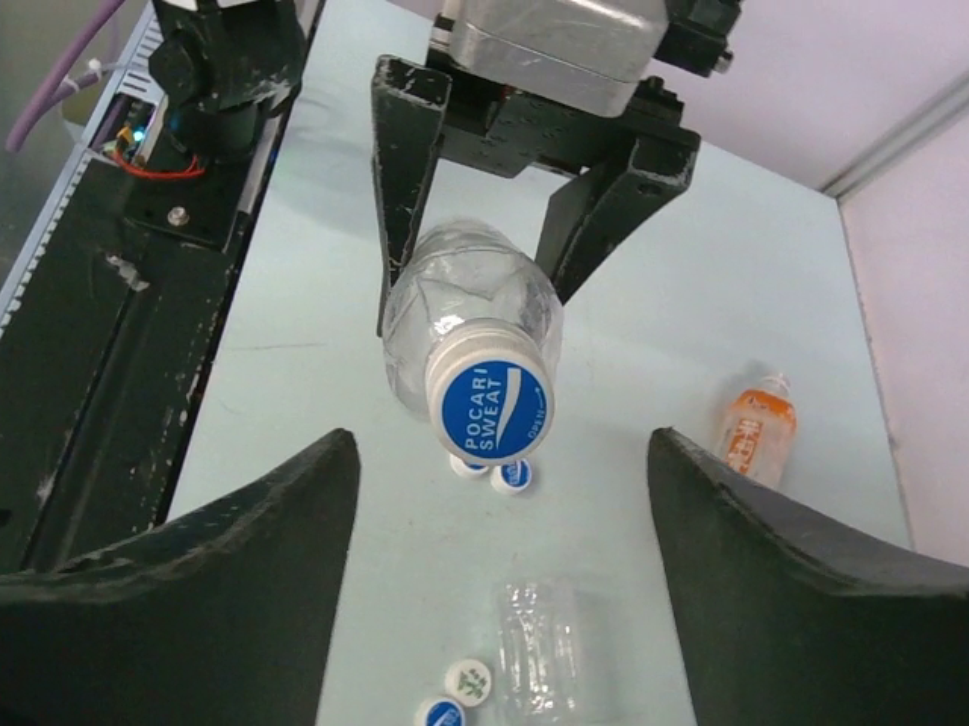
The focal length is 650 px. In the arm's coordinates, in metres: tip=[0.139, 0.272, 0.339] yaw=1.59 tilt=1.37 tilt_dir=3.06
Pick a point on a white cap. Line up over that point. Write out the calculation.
White cap: at (491, 404)
Going straight down, the gripper lands at: (494, 446)
Gap right in the image ~ -0.004 m
Gap up in the image ~ 0.008 m
Image right, in the arm's axes = (cos(yaw), sin(yaw)) = (cos(1.59), sin(1.59)) = (-0.019, 1.000)
Image up, in the arm's axes = (-sin(yaw), cos(yaw)) = (-1.000, -0.019)
Move = gap right * image right + gap up * image up = -0.004 * (-0.019, 1.000) + 0.008 * (-1.000, -0.019) = (-0.008, -0.004) m
Target = tip + move = (0.139, 0.272) + (-0.008, -0.004) = (0.131, 0.268) m
Distance to move = sqrt((-0.008)**2 + (-0.004)**2) = 0.009 m
Lined up before the move (within 0.02 m)? 0.009 < 0.02, so yes
